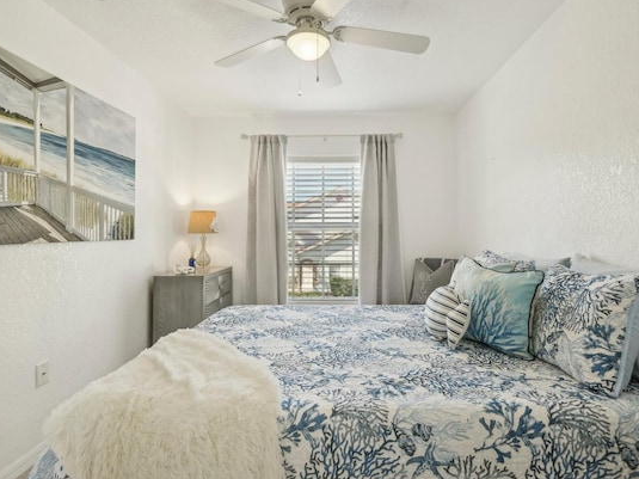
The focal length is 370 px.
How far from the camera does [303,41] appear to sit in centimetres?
198

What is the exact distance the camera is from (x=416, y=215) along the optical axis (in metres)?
3.89

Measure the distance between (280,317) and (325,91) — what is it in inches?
80.0

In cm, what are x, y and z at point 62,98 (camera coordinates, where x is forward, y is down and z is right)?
(220, -82, -149)

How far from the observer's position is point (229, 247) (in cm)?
400

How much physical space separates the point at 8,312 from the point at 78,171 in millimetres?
912

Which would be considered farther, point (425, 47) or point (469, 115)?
point (469, 115)

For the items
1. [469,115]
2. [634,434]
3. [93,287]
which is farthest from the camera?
[469,115]

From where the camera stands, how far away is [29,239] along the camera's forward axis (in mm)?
1986

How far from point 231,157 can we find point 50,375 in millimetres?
2564

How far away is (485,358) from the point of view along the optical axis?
1512 mm

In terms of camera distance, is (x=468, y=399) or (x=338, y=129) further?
(x=338, y=129)

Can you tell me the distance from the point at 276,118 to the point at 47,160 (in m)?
2.31

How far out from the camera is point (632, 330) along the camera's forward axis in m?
1.16

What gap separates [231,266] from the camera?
394 cm

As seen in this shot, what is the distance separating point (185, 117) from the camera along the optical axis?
12.7 feet

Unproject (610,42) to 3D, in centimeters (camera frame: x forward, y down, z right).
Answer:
(163, -90, 133)

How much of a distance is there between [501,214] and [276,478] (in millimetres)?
2497

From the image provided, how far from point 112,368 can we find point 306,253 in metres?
2.05

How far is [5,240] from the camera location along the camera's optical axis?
1.84m

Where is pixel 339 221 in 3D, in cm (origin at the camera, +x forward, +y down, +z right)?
(404, -20, 23)

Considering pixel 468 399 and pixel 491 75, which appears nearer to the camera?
pixel 468 399

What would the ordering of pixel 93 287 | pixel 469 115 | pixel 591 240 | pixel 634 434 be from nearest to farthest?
1. pixel 634 434
2. pixel 591 240
3. pixel 93 287
4. pixel 469 115
